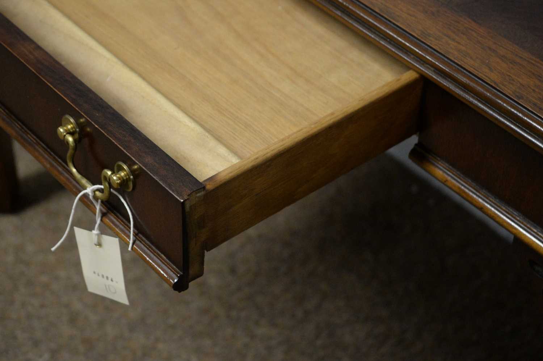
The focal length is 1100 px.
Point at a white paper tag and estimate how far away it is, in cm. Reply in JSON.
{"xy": [101, 265], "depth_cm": 91.0}
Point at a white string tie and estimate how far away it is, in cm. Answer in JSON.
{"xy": [97, 216], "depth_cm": 88.4}
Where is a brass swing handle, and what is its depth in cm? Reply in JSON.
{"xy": [106, 175], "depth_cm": 83.8}
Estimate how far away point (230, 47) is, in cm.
94.6
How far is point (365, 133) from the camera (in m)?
0.899
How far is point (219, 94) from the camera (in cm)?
90.0
